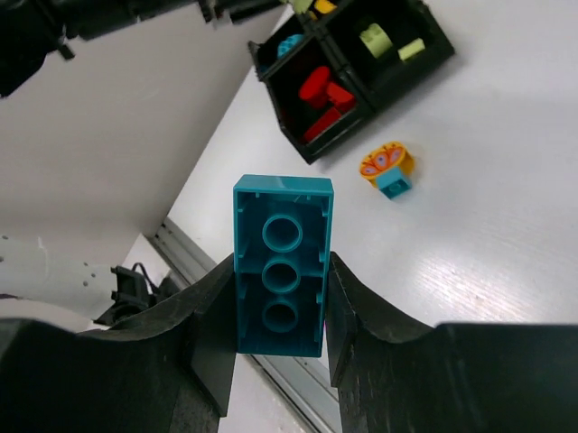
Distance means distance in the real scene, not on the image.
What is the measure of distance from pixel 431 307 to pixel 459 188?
137 millimetres

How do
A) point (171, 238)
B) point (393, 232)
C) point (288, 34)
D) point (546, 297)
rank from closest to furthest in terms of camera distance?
point (546, 297)
point (393, 232)
point (288, 34)
point (171, 238)

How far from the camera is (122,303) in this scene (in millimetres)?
510

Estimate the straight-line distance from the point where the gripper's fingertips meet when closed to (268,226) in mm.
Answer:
36

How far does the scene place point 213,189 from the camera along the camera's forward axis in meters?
0.72

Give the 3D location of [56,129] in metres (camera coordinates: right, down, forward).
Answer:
(-0.459, -0.162, 0.669)

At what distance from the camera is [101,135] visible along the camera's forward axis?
28.28 inches

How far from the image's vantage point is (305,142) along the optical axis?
1.757 ft

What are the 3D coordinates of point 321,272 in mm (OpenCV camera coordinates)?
(8, 20, 120)

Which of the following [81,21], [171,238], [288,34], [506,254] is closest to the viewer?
[81,21]

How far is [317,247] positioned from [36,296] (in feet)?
1.55

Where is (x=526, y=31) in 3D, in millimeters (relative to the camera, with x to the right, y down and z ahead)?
(272, -217, 415)

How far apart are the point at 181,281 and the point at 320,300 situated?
59.5 centimetres

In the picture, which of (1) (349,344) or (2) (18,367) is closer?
(2) (18,367)

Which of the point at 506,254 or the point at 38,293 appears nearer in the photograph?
the point at 506,254

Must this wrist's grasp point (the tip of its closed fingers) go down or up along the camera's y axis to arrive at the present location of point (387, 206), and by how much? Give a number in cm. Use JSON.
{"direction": "up", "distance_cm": 2.9}

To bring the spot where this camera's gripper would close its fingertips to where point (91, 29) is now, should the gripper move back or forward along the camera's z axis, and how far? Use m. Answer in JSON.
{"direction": "forward", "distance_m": 0.135}

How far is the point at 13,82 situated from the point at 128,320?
0.31 meters

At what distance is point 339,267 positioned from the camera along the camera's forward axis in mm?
122

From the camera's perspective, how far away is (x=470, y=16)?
0.47m

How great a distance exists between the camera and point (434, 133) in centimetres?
44.3

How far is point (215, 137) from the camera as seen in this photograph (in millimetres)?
792

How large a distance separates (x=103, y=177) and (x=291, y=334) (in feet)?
2.46

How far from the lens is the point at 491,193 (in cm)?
37.3

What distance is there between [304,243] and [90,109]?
733 millimetres

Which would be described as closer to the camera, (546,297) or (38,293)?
(546,297)

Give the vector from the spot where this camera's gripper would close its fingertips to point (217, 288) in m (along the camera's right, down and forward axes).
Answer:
(-0.017, 0.002, -0.048)
